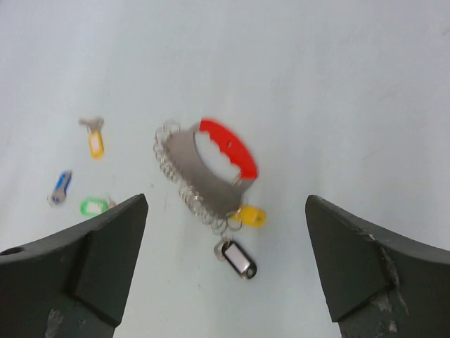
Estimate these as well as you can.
### In the left-right direction, how far is the yellow-tagged key located at x=252, y=216 from the fingers?
[a] right by 2.9 cm
[b] left by 2.9 cm
a

### how far is the black key tag located at x=232, y=251 in front of gripper along the direction its pointing
[a] 9.3 cm
[b] 4.5 cm
b

### Distance the end effector must still advance to come level with the yellow-tagged key located at x=252, y=216?
[a] 2.6 cm
[b] 4.5 cm
[c] 13.6 cm
[d] 7.9 cm
d

